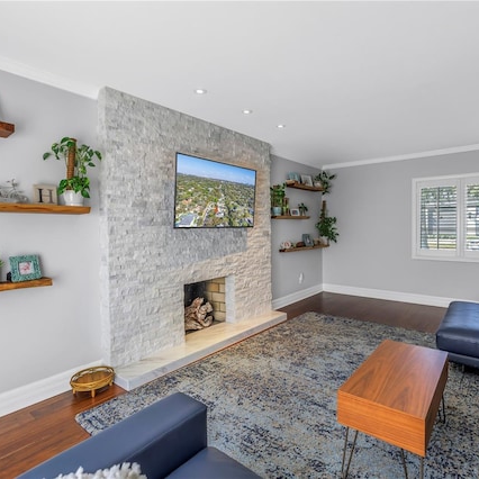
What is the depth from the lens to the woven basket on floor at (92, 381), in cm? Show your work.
Edge pixels: (70, 388), (115, 375)
Physical size parallel to the image plane: about 38.1 cm
Size in the image = sqrt((115 - 70)^2 + (388 - 375)^2) = 47 px
Focal length: about 310 px
Distance = focal length * physical size / size in the image = 310 * 38.1 / 47 = 251.3 cm
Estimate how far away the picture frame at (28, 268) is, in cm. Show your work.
Edge pixels: (9, 269), (41, 265)
Physical size parallel to the image plane: about 23.5 cm
Size in the image = sqrt((41 - 9)^2 + (269 - 265)^2) = 32 px
Distance = focal length * physical size / size in the image = 310 * 23.5 / 32 = 227.7 cm
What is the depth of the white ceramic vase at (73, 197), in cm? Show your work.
Edge pixels: (61, 197), (84, 197)
Physical size parallel to the image plane: about 17.7 cm
Size in the image = 84 - 61 = 23 px
Distance = focal length * physical size / size in the image = 310 * 17.7 / 23 = 238.6 cm
